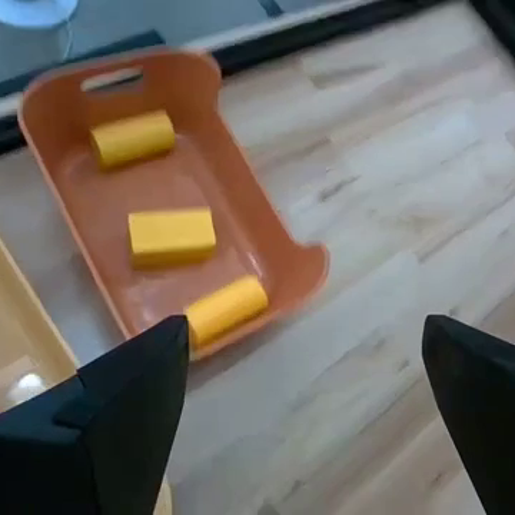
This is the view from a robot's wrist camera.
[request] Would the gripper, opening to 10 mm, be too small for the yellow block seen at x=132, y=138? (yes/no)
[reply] yes
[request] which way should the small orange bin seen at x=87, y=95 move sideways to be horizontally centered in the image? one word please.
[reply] right
